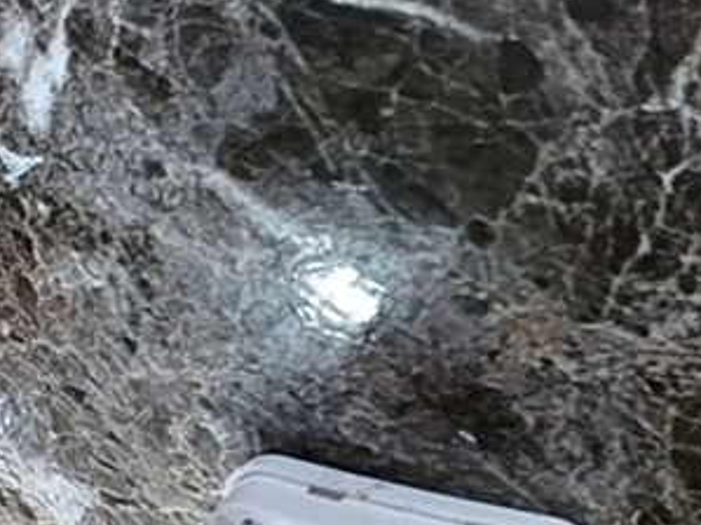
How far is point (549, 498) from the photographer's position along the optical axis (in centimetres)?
10.3

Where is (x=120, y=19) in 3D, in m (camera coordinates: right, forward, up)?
(-0.034, 0.109, 0.034)

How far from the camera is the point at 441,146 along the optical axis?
9.6 cm

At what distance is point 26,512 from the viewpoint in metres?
0.15

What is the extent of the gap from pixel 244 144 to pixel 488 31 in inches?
1.42

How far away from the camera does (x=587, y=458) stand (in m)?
0.10

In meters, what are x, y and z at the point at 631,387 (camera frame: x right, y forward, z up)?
(0.035, 0.095, -0.016)

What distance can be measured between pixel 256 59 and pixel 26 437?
8.4 cm

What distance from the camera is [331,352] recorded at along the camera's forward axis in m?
0.11

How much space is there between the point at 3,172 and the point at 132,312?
3.3 cm

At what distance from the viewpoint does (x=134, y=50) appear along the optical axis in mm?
110

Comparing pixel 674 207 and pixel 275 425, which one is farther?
pixel 275 425

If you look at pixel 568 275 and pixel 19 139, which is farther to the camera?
pixel 19 139

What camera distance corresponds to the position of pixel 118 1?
0.11 m

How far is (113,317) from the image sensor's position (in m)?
0.12

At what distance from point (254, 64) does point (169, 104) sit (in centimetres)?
1.5

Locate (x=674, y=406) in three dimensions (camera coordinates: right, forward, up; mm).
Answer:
(40, 93, -19)

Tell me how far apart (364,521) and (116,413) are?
0.05 metres

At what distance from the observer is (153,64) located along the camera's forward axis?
109 mm

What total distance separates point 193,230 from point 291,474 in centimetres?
3.7
